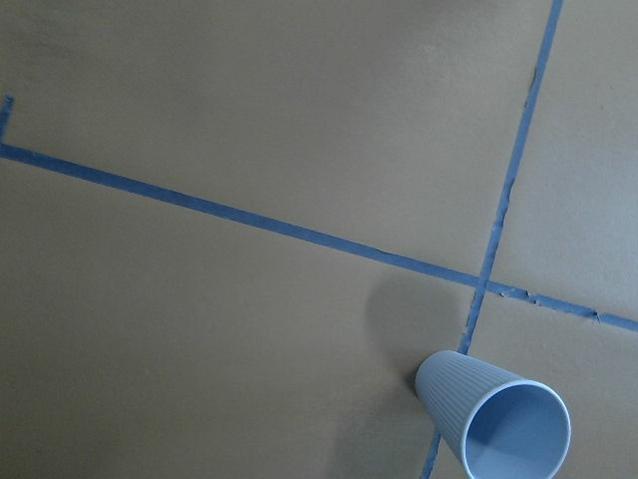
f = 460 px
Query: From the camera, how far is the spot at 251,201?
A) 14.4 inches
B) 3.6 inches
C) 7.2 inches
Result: A
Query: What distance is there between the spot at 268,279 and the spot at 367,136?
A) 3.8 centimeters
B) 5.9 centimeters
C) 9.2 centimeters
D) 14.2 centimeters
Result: D
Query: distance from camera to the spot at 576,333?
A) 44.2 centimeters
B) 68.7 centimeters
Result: A
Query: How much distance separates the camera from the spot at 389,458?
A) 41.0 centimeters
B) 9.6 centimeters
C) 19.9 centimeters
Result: A
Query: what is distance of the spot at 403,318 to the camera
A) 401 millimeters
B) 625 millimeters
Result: A
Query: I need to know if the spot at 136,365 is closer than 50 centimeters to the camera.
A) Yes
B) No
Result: A
